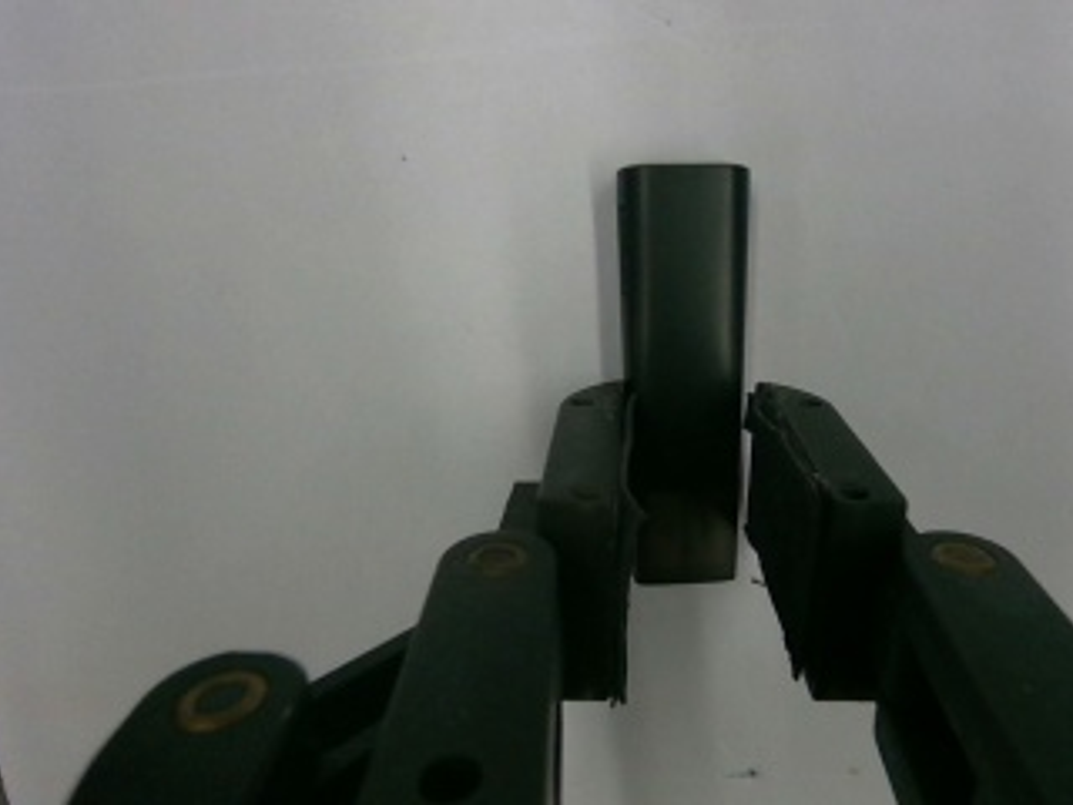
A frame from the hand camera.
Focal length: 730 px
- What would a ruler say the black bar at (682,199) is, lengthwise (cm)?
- Approximately 5.2cm.
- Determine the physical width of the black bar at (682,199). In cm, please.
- Approximately 1.4cm.
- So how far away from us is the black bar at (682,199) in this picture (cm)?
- Approximately 8.5cm.
